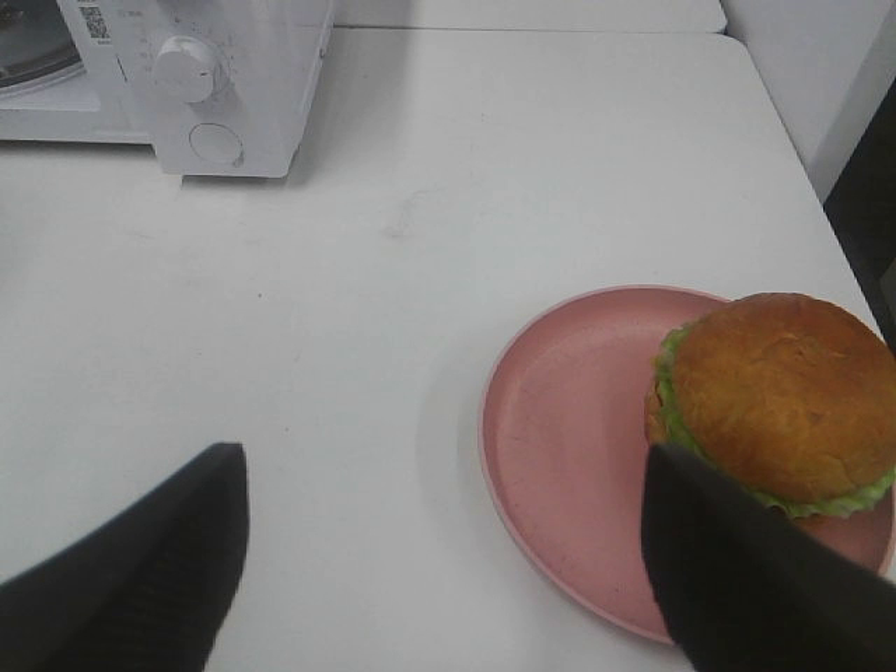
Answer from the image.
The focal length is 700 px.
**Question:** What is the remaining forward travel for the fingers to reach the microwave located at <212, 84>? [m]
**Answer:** 0.363 m

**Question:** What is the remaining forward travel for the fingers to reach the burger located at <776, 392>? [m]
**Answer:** 0.144 m

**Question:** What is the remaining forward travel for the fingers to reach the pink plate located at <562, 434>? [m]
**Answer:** 0.231 m

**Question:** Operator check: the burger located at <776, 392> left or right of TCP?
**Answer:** Right

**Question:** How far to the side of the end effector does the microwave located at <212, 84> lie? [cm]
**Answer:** 14.0 cm to the left

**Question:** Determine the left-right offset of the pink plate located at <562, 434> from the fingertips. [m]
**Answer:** 0.067 m to the right

